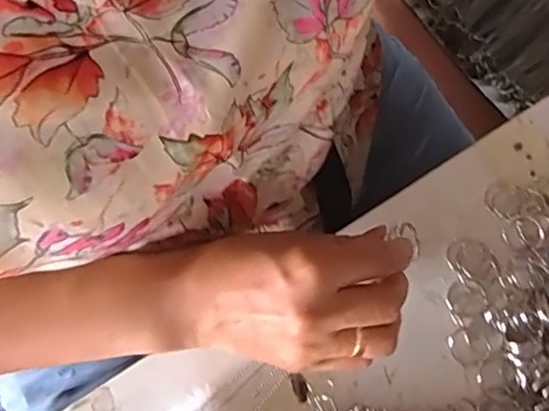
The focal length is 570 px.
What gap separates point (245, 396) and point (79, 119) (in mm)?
207

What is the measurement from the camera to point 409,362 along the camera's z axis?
0.341m

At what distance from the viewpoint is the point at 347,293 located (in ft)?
0.919

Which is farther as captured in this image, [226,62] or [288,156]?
[288,156]

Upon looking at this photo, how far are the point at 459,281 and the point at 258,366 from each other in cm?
13.4

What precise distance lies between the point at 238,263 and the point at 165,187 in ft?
0.216

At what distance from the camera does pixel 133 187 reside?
0.774 ft

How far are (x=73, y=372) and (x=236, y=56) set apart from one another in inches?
12.49

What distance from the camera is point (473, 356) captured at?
33.3cm

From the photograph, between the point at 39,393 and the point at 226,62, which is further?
the point at 39,393

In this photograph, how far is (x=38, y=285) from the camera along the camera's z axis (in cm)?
30.1

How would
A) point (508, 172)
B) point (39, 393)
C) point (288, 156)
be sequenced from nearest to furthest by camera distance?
1. point (288, 156)
2. point (508, 172)
3. point (39, 393)

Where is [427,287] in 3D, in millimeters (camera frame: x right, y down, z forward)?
(99, 52, 349)

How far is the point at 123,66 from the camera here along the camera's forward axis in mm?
213

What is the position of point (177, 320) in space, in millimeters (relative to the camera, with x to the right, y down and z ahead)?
(-45, 57, 299)

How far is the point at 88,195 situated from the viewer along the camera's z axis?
0.230 meters

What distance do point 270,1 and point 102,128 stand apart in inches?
3.12

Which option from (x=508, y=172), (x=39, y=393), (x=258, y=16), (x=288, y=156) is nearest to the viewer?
(x=258, y=16)

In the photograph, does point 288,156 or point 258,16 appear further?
point 288,156

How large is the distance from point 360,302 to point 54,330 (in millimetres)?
148

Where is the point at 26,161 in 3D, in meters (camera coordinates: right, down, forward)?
(-0.082, -0.016, 0.212)

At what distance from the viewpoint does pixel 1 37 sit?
0.602 feet

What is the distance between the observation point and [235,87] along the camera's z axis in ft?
0.759
